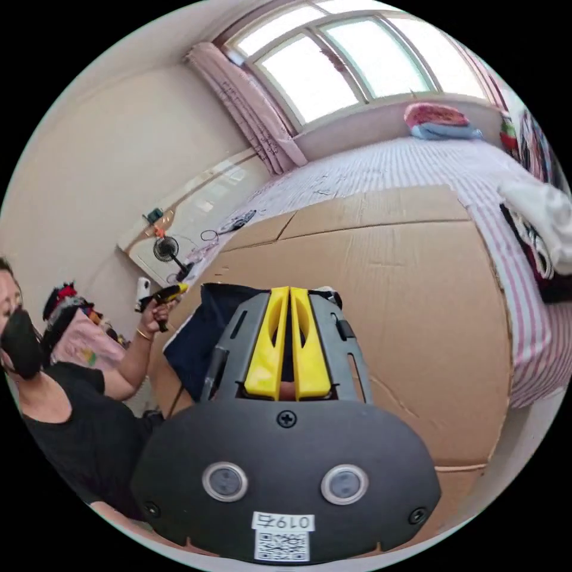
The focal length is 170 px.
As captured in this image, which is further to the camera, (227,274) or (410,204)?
(227,274)

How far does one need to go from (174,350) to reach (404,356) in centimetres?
87.3

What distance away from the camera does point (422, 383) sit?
207 mm

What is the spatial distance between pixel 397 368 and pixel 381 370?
32 millimetres

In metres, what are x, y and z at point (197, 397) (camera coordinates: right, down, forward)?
(-0.281, 0.336, 0.412)

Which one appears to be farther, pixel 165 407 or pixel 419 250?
pixel 165 407

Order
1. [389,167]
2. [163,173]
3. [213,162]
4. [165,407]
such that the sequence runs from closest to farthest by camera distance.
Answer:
[165,407]
[389,167]
[163,173]
[213,162]

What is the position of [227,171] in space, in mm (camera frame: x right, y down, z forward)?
(-914, -1772, 2071)

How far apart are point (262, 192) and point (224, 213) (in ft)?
1.986

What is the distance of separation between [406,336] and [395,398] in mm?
121

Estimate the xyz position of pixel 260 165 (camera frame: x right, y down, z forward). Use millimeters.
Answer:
(-476, -2171, 2447)

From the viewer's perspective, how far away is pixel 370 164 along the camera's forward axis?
3.527 feet

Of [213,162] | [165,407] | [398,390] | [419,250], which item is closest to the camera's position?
[398,390]

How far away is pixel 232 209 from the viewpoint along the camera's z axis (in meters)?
2.153

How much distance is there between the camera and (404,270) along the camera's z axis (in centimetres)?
36.7

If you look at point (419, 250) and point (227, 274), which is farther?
point (227, 274)

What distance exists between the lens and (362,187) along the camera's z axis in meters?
0.864

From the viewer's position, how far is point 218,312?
2.161ft

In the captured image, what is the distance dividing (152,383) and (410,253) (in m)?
1.191

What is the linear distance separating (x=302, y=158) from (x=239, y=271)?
2.552m

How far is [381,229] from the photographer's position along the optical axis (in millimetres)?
504

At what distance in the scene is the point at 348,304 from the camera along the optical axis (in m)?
0.397

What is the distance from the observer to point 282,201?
1.425 m
